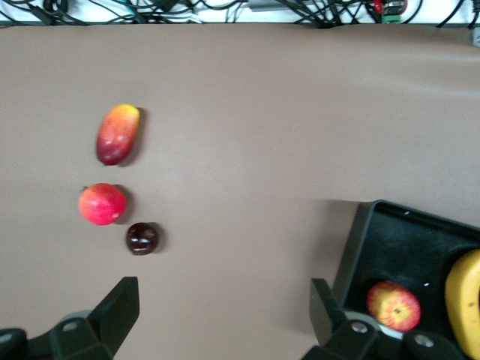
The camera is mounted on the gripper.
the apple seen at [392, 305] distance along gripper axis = 275 millimetres
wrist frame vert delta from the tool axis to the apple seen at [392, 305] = 154 millimetres down
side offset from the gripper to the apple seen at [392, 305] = 245 millimetres right
